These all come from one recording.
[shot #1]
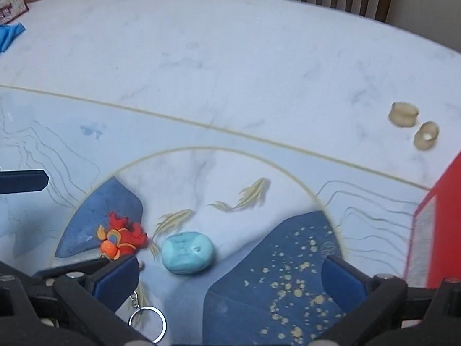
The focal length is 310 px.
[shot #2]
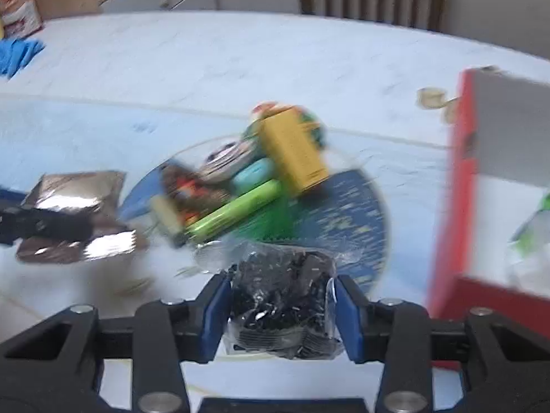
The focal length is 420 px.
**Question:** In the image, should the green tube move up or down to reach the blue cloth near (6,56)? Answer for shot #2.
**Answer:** Up.

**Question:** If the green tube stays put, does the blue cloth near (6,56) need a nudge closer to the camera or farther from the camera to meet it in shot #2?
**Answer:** Closer.

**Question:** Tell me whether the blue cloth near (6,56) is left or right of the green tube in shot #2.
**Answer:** Left.

